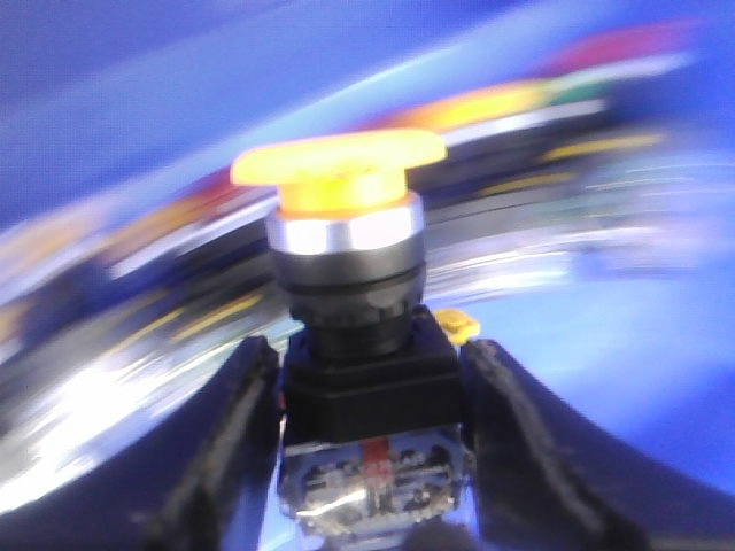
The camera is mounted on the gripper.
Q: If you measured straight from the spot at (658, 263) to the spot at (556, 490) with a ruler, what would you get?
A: About 21.4 cm.
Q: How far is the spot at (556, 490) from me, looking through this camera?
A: Close to 7.1 cm.
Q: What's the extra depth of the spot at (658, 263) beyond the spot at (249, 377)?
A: 15.8 cm, approximately.
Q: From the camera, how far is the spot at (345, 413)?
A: 10.0 cm, roughly.
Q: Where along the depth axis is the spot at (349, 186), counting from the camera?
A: The spot at (349, 186) sits about 9.4 cm away.
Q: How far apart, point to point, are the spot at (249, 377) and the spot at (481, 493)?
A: It's about 4.6 cm.
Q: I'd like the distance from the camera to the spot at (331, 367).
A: That's 10.1 cm.
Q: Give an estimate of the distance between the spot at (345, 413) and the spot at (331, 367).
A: About 0.8 cm apart.
